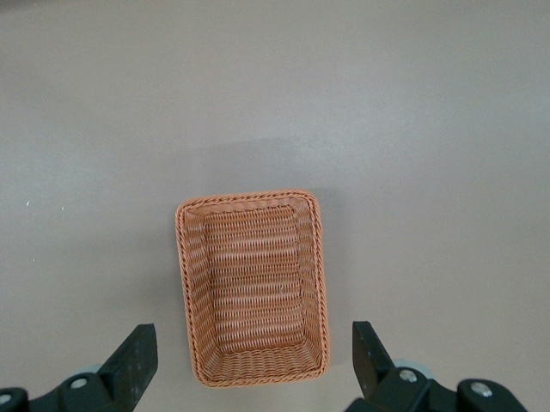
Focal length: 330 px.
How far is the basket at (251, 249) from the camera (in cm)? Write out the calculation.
Physical span ≈ 31.9 cm
Edge pixels: (245, 194), (262, 383)
Span in the image = √((262 − 245)² + (383 − 194)²) = 190 px
Depth = focal length × physical span / span in the image = 330 × 31.9 / 190 = 55.4 cm
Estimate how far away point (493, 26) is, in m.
0.581
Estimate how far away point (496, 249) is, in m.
0.618
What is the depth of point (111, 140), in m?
0.606
